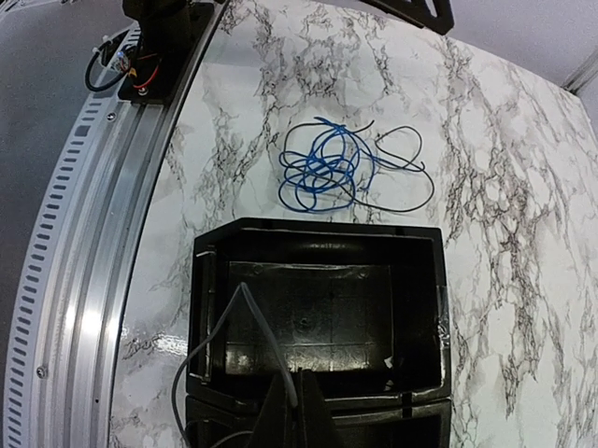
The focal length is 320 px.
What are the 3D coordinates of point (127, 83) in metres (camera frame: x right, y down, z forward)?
(-0.190, -0.160, 0.317)

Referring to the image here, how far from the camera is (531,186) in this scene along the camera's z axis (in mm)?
341

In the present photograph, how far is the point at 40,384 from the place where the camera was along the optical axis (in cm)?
20.8

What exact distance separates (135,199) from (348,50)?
0.320m

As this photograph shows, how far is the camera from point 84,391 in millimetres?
215

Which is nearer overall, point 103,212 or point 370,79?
point 103,212

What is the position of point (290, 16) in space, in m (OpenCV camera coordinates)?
(-0.002, -0.294, 0.398)

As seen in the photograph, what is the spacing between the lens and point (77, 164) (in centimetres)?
28.7

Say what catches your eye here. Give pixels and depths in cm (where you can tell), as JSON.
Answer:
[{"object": "black strand", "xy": [426, 178]}, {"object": "tray", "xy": [318, 227], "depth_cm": 20.5}]

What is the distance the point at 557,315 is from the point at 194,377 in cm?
39.5

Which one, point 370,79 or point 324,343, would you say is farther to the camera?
point 370,79

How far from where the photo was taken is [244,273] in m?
0.264

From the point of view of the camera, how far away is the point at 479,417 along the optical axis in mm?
239

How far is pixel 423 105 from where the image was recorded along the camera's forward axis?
1.184ft

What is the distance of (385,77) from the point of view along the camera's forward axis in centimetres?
36.9

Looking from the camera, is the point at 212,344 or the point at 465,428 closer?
the point at 212,344

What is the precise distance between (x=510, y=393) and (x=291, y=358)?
24.0 cm

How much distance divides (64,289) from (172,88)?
0.779 ft
